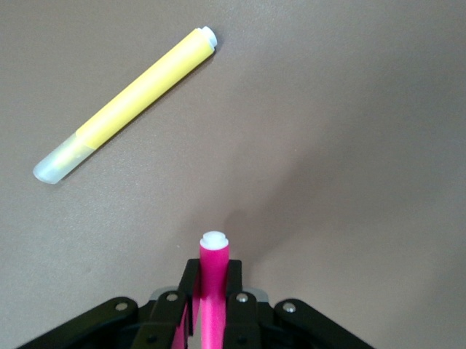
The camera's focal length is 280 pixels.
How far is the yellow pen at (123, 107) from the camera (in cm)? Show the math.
Real size: about 13.4 cm
Edge pixels: (39, 178), (213, 33)
Size in the image = sqrt((213 - 39)^2 + (178 - 33)^2) = 226 px
Distance from the camera = focal length * real size / size in the image = 280 * 13.4 / 226 = 16.6 cm
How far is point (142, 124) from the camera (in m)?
0.174
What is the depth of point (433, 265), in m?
0.185
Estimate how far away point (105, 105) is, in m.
0.164
